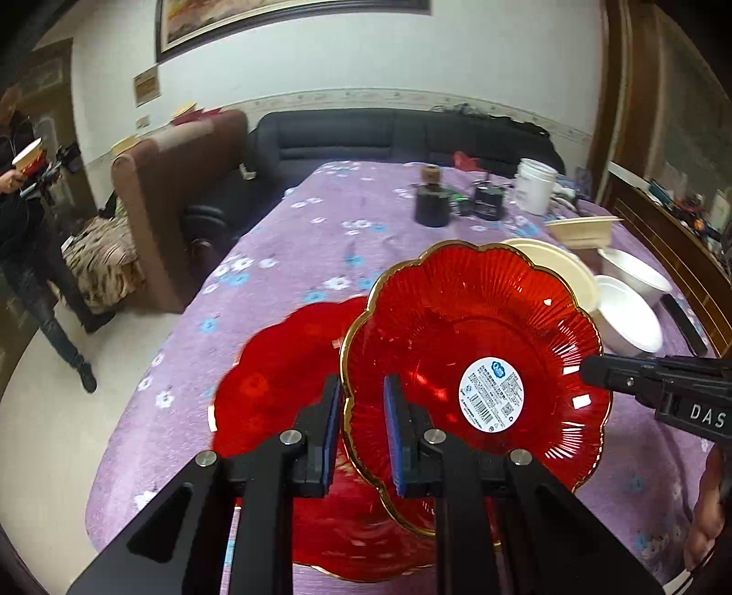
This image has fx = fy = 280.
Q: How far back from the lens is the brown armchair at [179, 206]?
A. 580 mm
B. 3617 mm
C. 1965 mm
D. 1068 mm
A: D
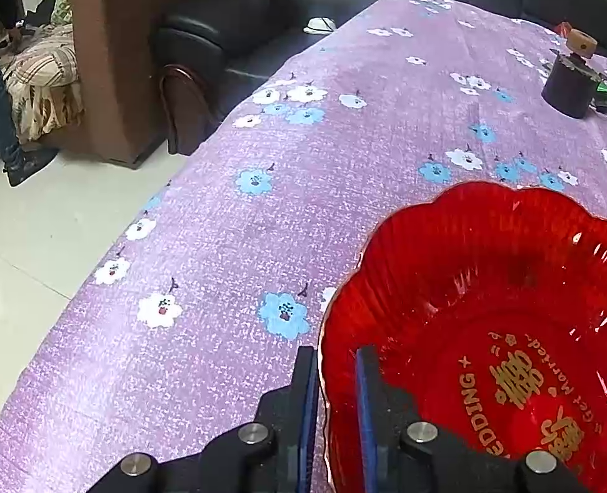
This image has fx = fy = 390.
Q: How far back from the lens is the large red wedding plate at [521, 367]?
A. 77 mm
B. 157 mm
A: B
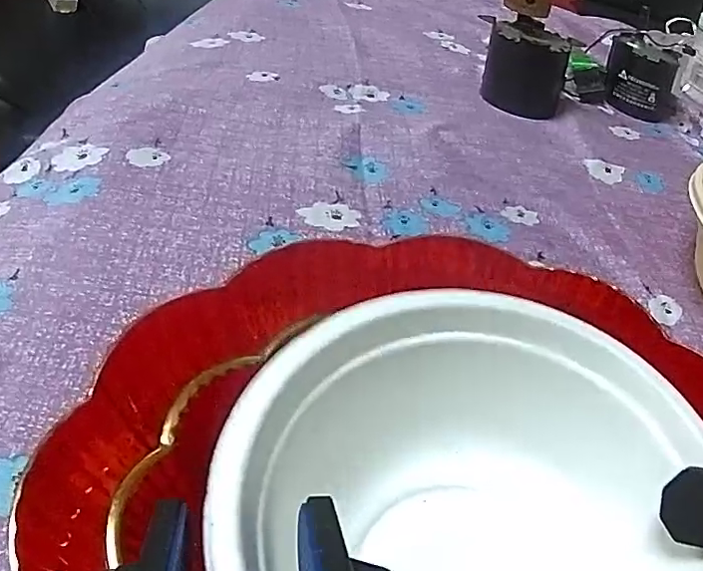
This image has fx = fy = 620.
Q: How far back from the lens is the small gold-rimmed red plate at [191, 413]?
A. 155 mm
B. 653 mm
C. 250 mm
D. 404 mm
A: A
